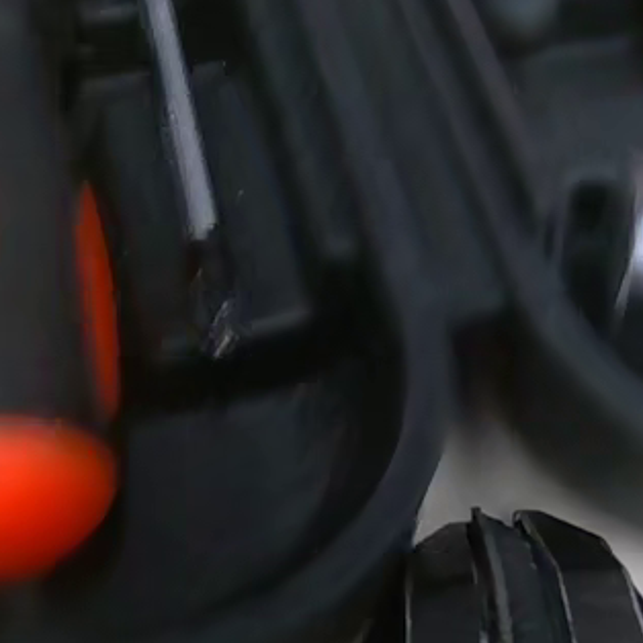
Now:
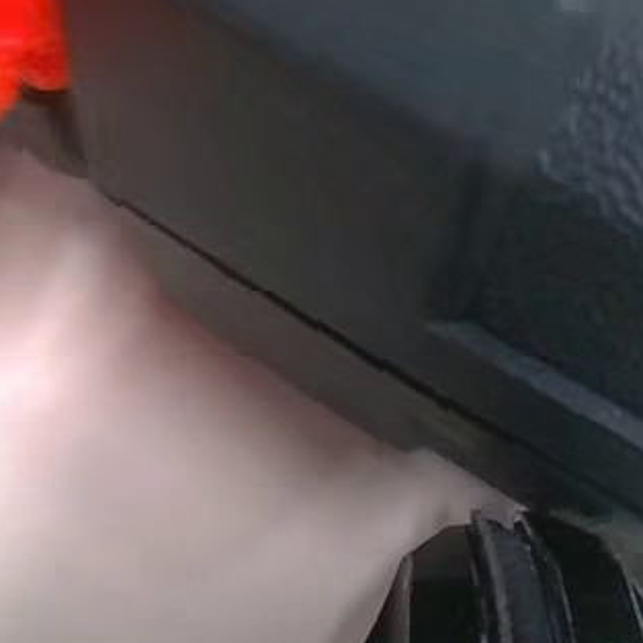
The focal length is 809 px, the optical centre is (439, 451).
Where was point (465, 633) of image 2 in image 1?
on the gripper
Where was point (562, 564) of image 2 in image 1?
on the gripper
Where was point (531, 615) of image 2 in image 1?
on the gripper
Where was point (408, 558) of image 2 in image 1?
on the gripper
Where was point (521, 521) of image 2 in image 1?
on the gripper
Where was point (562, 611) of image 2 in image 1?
on the gripper
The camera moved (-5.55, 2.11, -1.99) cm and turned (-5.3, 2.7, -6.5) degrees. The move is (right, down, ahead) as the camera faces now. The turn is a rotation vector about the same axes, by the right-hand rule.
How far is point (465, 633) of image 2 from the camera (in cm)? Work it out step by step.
Match in image 1: it moves with the camera, so can't triangulate
Depth by eye: about 6.6 cm
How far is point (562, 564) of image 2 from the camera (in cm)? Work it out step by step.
Match in image 1: it moves with the camera, so can't triangulate
Depth by eye: about 7.5 cm
